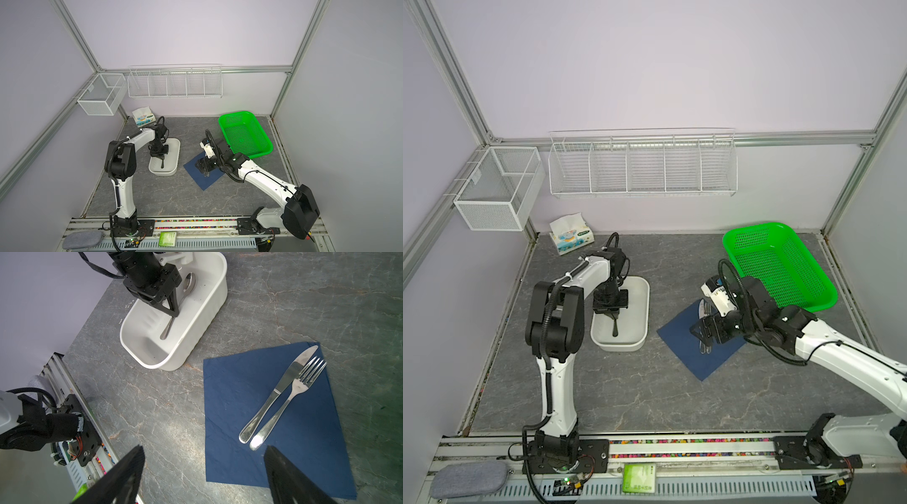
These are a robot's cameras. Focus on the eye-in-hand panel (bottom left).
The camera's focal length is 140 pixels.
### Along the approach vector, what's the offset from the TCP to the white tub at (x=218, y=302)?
10 inches

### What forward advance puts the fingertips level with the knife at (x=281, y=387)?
5 inches

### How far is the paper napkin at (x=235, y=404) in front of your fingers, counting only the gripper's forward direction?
5 inches

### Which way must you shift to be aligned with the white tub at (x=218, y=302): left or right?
Right

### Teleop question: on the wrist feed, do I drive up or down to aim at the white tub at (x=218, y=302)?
Up

